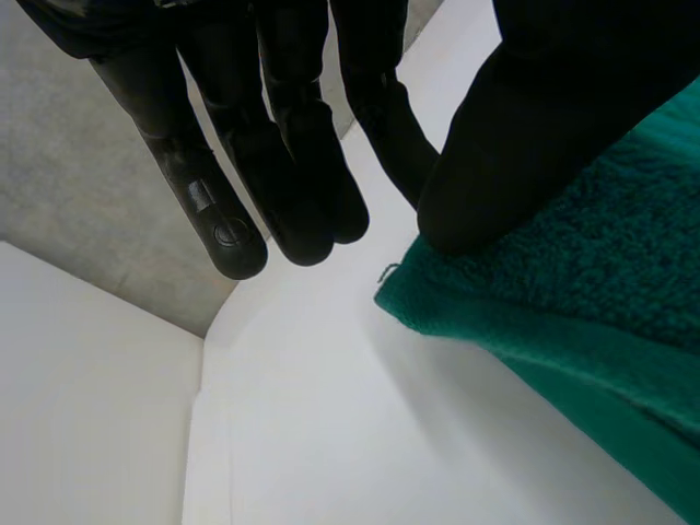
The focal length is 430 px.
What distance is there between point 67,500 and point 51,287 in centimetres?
29.7

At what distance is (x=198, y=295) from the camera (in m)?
0.640

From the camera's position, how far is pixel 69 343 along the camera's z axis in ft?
1.499

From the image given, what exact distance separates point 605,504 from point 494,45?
34.9cm

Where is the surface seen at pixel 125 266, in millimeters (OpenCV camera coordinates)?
(-315, 0, 597)

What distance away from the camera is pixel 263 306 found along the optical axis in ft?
1.571

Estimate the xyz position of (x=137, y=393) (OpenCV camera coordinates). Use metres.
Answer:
(-0.229, 0.136, 0.456)

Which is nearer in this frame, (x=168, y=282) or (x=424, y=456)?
(x=424, y=456)

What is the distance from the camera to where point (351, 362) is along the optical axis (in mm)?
277

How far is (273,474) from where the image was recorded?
0.281 metres

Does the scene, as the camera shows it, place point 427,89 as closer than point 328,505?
No

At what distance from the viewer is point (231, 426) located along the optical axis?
0.375m

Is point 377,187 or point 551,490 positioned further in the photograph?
point 377,187

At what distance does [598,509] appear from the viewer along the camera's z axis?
132mm

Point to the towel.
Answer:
(591, 306)

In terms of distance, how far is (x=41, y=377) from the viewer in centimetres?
39.6

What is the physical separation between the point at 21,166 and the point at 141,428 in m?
0.359

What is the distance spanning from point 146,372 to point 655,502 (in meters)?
0.497
